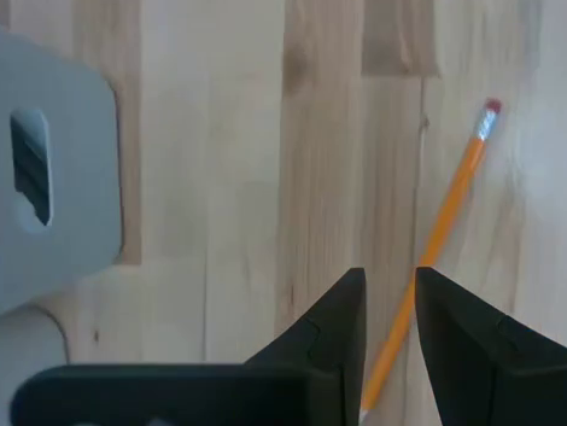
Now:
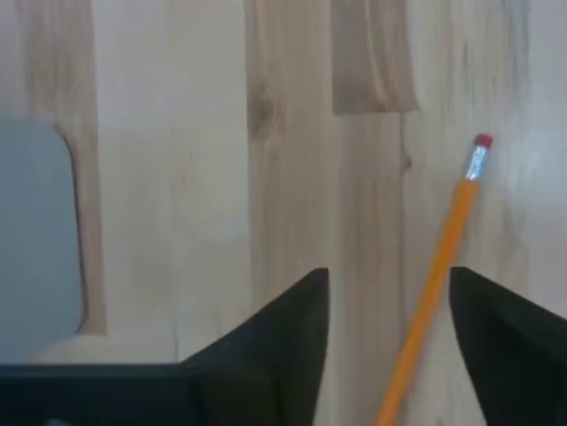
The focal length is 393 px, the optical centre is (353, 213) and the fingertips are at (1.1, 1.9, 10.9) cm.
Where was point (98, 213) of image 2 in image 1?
[138, 152]
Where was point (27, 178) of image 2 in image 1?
[80, 113]
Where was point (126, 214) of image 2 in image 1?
[164, 155]
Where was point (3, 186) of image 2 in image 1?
[61, 120]
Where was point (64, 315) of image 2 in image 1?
[105, 244]
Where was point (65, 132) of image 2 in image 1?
[110, 73]
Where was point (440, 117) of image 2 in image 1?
[457, 83]
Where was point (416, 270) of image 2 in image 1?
[427, 218]
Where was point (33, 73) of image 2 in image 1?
[80, 14]
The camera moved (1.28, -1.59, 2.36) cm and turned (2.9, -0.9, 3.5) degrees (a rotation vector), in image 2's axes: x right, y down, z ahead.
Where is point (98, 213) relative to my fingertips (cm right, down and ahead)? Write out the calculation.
Same point in image 1: (138, 152)
Lens distortion: small
Without the rotation = (138, 152) rotated by (-2.9, 0.9, -3.5) degrees = (144, 185)
Disparity in x = 144 - 98 = 46 px
Pixels from centre = 144 - 353 = -209 px
Depth = (focal length * move right - pixels from centre * move ahead) / disparity = (393 * 1.28 - (-209) * 2.36) / 46 = (503.04 - (-493.24)) / 46 = 996.28 / 46 = 21.7 cm
Right of the camera = (x - centre x) * depth / focal length = (98 - 353) * 21.7 / 393 = -14.1 cm
Down from the camera = (y - centre y) * depth / focal length = (213 - 213) * 21.7 / 393 = 0.0 cm
From the fingertips = (right, down, depth) - fingertips = (-14.1, 0.0, 21.7) - (1.1, 1.9, 10.9) = (-15.2, -1.9, 10.8) cm
Would the fingertips close on that exact spot? no
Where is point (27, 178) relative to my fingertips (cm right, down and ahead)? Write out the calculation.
Same point in image 1: (80, 113)
Lens distortion: small
Without the rotation = (80, 113) rotated by (-2.9, 0.9, -3.5) degrees = (87, 151)
Disparity in x = 87 - 27 = 60 px
Pixels from centre = 87 - 353 = -266 px
Depth = (focal length * move right - pixels from centre * move ahead) / disparity = (393 * 1.28 - (-266) * 2.36) / 60 = (503.04 - (-627.76)) / 60 = 1130.8 / 60 = 18.8 cm
Right of the camera: about -15.8 cm
Down from the camera: about -1.7 cm
From the fingertips = (right, down, depth) - fingertips = (-15.8, -1.7, 18.8) - (1.1, 1.9, 10.9) = (-16.9, -3.6, 7.9) cm
Would the fingertips close on that exact spot? no
